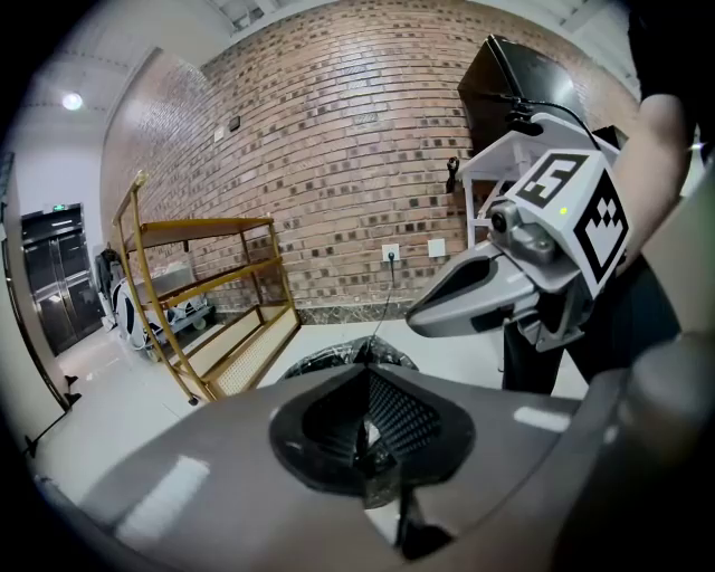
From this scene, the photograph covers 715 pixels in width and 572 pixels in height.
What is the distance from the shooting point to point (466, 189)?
0.61 meters

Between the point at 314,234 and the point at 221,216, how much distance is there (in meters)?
0.71

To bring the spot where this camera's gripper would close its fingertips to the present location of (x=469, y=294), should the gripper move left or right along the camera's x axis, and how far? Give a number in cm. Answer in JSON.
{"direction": "right", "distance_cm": 7.2}

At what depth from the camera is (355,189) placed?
0.79 metres

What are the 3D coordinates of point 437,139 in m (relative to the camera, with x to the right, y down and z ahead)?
(0.376, -0.727, 0.653)

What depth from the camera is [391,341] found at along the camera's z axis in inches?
31.03

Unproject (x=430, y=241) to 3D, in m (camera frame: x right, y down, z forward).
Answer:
(0.351, -0.215, 0.820)

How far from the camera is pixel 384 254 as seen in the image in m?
0.87

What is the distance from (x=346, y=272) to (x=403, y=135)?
776mm

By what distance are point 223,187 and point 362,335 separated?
1.29m

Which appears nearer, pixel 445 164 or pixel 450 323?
pixel 450 323

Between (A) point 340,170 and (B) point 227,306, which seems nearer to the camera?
(A) point 340,170

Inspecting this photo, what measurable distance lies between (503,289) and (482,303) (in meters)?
0.02

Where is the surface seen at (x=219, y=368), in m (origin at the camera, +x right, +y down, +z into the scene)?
(-0.471, 0.279, 0.427)

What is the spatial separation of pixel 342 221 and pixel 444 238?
0.53 meters

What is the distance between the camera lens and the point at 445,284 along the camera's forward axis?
0.14 meters

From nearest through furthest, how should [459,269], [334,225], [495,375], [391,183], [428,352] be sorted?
[459,269]
[495,375]
[428,352]
[391,183]
[334,225]

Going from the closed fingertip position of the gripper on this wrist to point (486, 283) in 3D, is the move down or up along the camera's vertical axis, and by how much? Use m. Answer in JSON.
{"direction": "up", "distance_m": 0.054}

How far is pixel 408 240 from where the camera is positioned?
835 mm

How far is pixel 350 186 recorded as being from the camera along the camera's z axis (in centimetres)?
78.3

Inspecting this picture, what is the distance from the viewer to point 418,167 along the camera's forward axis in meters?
0.72

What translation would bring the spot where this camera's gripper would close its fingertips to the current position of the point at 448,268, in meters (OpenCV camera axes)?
(0.077, -0.068, 0.045)

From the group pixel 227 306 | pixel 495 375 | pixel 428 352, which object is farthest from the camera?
pixel 227 306

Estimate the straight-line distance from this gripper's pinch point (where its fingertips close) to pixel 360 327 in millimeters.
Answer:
859

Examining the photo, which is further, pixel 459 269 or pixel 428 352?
pixel 428 352

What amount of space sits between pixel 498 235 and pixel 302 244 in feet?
3.03

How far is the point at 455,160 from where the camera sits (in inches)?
22.53
